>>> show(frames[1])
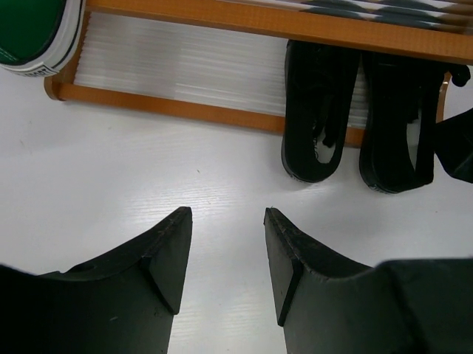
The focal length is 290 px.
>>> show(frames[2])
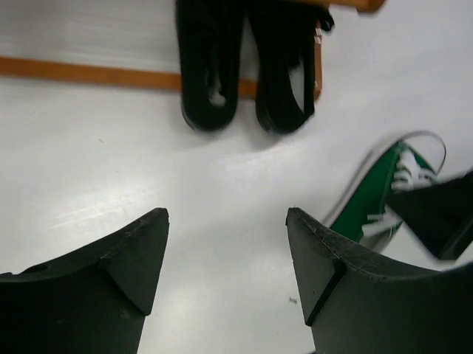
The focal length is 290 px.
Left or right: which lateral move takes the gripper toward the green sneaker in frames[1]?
left
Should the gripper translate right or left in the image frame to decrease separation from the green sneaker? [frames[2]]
right
